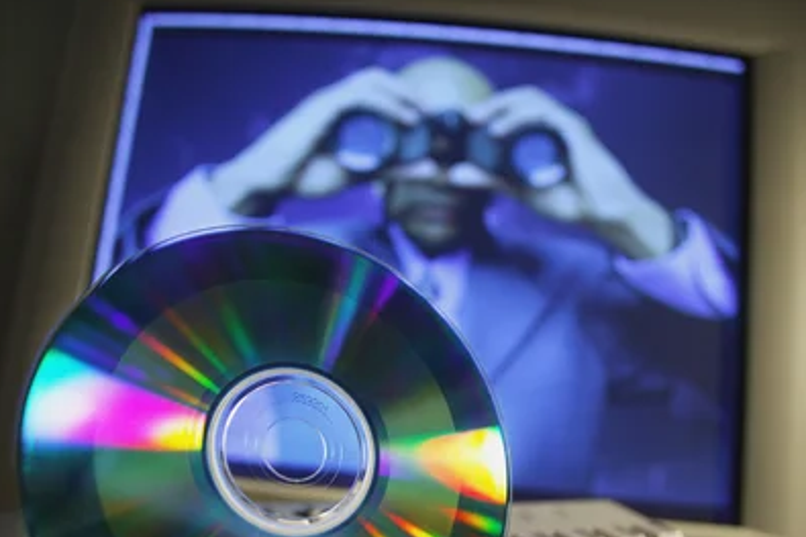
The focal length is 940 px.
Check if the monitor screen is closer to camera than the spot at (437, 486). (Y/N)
N
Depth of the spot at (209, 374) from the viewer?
Roughly 0.230 m from the viewpoint.
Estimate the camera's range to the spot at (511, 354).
Estimated at 0.390 m.
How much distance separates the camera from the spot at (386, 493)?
Depth: 0.237 m.
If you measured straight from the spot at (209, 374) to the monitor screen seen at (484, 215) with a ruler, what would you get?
~0.195 m
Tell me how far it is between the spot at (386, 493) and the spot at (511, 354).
I get 0.166 m.
